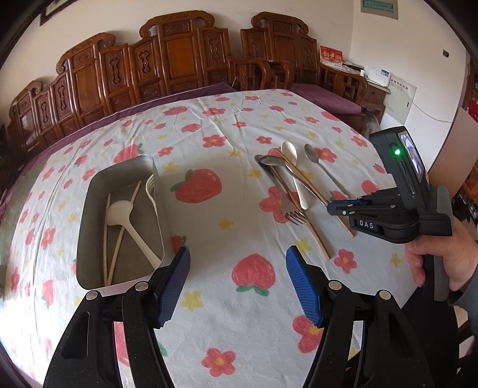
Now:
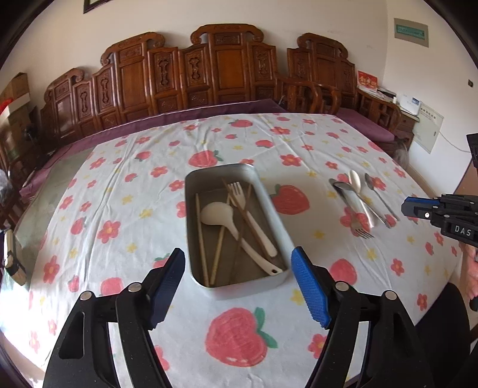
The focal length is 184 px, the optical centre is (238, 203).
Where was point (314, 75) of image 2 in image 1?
[270, 54]
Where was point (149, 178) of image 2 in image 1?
[80, 182]
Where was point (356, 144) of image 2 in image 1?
[304, 115]
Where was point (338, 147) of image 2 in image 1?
[279, 120]
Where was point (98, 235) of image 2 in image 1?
[41, 243]
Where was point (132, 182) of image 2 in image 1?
[68, 188]
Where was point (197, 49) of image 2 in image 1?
[147, 42]
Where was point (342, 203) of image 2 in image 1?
[268, 183]
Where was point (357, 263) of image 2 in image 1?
[278, 259]
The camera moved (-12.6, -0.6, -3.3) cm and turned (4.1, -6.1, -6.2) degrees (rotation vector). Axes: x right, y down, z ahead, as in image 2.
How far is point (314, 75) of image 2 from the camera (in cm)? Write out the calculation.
In image 1: (270, 54)
Lens distortion: too large to triangulate
Depth by eye: about 112.4 cm
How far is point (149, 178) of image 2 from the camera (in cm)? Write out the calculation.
In image 1: (80, 182)
Lens distortion: too large to triangulate
Depth by eye: about 38.9 cm
